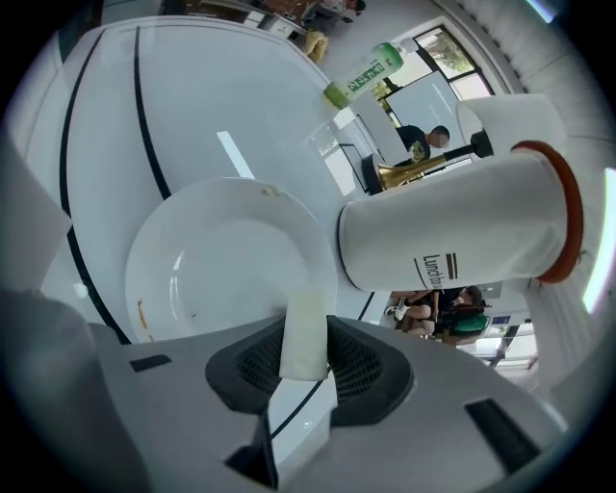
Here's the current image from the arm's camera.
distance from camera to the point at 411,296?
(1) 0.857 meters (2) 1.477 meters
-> (2)
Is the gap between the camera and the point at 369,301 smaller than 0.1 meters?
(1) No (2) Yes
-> (1)
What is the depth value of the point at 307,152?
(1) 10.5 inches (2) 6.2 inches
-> (2)
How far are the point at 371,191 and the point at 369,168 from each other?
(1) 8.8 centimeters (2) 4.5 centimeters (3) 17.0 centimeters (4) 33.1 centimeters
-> (2)
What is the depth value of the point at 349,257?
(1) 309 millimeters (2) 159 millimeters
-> (2)
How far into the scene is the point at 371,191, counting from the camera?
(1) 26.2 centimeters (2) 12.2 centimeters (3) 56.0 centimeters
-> (1)
